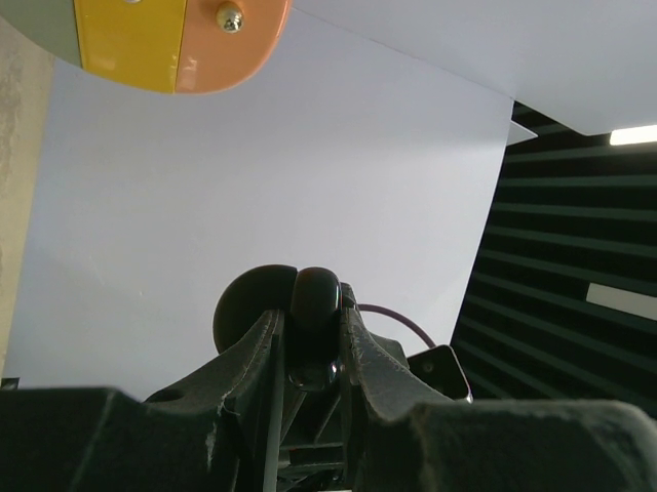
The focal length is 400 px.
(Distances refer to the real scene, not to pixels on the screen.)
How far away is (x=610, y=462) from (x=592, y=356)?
2169mm

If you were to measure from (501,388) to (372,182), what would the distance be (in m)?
1.881

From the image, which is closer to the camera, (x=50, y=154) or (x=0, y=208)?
(x=0, y=208)

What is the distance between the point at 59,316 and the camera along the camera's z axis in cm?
65.2

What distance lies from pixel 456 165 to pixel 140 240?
693 millimetres

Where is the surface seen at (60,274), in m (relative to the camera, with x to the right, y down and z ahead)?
(-0.446, 0.040, 0.643)

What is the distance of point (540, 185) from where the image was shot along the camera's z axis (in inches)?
87.68

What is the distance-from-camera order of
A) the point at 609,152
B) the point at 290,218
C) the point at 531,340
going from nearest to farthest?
the point at 290,218 < the point at 609,152 < the point at 531,340

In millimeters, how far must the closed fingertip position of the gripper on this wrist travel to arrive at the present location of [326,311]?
9

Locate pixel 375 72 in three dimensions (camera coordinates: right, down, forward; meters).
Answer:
(0.085, -0.366, 0.820)

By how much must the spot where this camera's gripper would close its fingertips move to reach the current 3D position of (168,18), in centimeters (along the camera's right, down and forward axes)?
(-12.7, -21.4, 17.5)

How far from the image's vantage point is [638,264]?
1.686m

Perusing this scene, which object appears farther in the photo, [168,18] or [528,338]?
[528,338]

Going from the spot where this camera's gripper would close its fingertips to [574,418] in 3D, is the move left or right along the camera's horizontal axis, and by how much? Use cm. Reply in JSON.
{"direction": "right", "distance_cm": 2.8}

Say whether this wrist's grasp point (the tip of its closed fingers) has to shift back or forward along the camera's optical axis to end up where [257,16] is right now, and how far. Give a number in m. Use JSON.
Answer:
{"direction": "forward", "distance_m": 0.180}

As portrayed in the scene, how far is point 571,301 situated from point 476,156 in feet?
4.507

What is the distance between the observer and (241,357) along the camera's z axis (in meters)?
0.095

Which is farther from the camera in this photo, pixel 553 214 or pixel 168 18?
pixel 553 214

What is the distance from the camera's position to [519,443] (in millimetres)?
31

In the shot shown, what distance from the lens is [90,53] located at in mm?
349

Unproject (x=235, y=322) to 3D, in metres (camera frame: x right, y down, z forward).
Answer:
(-0.038, 0.029, 0.156)

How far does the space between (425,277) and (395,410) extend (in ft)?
2.998

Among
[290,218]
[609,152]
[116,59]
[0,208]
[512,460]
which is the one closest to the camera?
[512,460]

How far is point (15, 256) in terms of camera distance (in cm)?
56.6

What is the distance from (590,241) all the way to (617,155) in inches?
16.33

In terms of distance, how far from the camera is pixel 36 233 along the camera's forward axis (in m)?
0.622

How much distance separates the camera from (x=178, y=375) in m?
0.745
